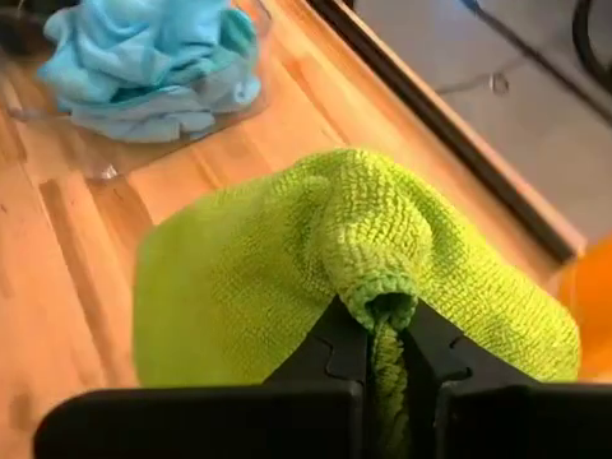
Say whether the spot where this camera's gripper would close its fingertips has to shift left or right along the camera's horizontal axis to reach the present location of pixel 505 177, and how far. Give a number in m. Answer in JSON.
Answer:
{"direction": "right", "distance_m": 0.199}

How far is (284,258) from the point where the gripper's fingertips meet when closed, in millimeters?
31

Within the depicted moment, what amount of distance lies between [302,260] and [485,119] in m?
1.732

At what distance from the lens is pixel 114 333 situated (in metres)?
0.383

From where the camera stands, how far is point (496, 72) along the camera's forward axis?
1.754m

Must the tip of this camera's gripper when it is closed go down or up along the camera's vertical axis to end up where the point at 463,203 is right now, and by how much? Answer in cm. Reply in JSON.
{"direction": "up", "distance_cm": 4.7}

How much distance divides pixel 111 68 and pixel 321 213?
1.238ft

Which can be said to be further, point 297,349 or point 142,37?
point 142,37

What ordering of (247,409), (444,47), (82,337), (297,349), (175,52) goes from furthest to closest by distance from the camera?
(444,47)
(175,52)
(82,337)
(297,349)
(247,409)

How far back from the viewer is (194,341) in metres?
0.141

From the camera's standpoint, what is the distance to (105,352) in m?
0.375

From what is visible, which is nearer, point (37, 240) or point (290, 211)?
point (290, 211)

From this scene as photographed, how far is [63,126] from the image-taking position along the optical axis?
50.1 centimetres

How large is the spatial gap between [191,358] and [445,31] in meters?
2.130

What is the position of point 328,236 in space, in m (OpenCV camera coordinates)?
(0.006, 0.002, 0.104)

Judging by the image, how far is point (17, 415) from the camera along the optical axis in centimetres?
35.5

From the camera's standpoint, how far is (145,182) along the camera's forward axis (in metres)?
0.460

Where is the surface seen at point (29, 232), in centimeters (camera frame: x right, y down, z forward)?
(-27.5, 0.3, 43.5)

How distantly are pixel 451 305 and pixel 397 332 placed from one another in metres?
0.038

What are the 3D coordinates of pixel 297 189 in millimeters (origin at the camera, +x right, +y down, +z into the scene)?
(-2, -12, 124)

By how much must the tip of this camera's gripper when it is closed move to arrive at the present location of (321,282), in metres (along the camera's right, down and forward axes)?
(-0.015, -0.004, 0.002)

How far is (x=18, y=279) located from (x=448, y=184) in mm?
440

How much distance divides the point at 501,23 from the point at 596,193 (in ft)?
3.264

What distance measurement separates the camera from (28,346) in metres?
0.381

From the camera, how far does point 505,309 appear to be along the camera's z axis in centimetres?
11.5

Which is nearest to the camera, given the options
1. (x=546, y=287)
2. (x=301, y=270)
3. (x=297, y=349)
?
(x=297, y=349)

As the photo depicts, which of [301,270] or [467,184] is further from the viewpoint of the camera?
[467,184]
